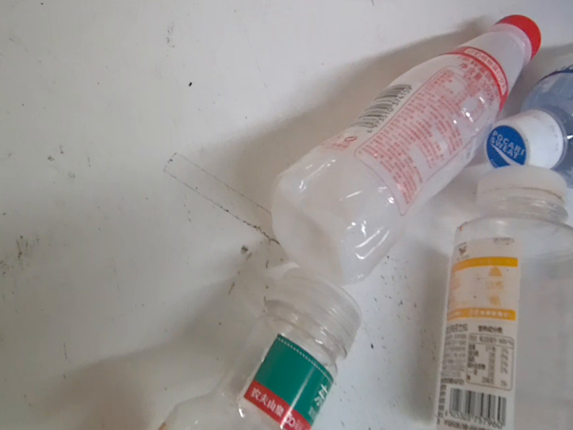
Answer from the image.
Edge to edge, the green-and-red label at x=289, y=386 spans 29 millimeters.
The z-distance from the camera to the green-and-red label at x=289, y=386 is 180 millimeters.
